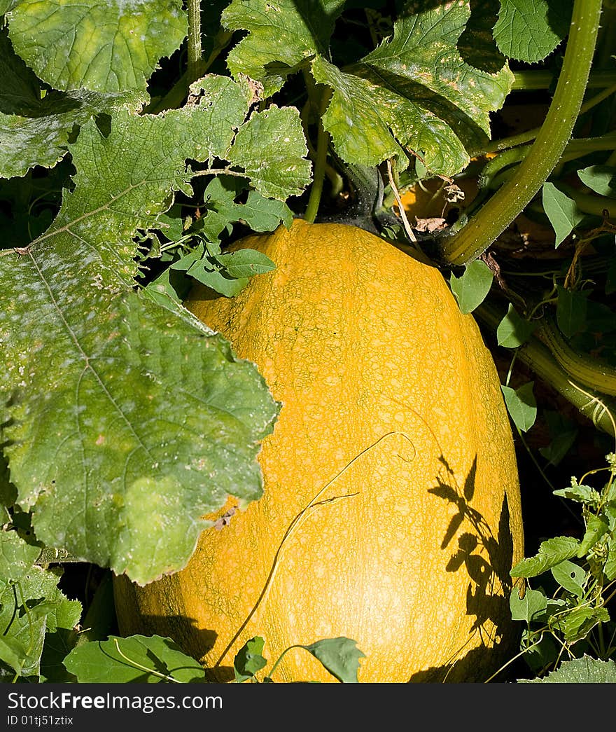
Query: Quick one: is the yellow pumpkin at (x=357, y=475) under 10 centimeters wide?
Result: No.
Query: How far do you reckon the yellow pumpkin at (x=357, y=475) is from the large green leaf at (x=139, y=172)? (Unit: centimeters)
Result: 25.2
